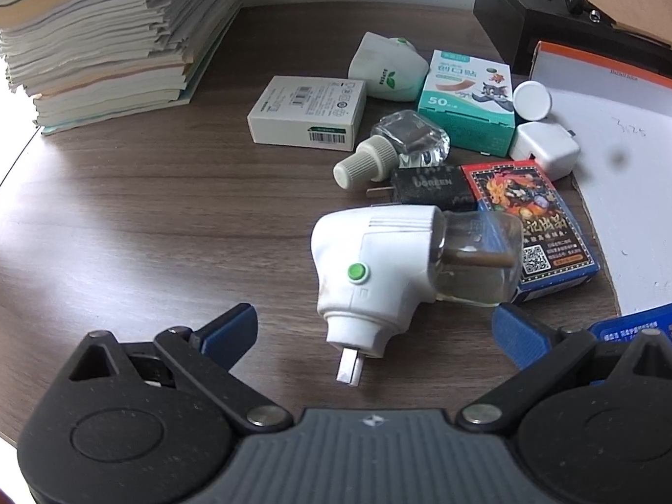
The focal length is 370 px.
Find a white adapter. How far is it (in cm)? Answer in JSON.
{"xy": [544, 149], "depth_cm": 22.5}
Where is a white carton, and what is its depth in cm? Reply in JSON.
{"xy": [309, 117], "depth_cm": 23.5}
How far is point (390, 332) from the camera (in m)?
0.151
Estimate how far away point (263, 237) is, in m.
0.205
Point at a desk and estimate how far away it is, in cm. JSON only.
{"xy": [133, 208], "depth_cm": 21.5}
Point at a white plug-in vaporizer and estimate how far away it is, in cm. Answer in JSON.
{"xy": [373, 266], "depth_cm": 14.4}
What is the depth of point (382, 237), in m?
0.146
